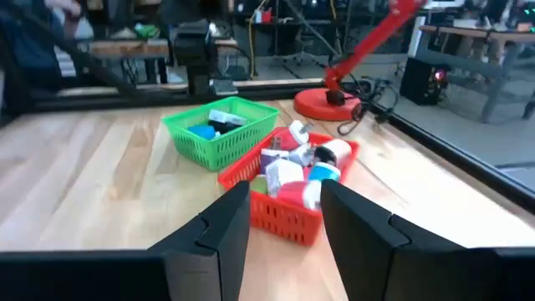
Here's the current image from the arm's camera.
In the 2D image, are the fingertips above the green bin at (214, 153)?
No.

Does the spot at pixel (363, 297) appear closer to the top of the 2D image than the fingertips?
No.

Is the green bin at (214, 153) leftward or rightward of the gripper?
Left.

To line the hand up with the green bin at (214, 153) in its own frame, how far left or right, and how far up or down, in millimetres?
The gripper should go 84 mm to the left and 80 mm down.

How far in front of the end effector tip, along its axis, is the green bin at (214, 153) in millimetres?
That'd be 252 mm.

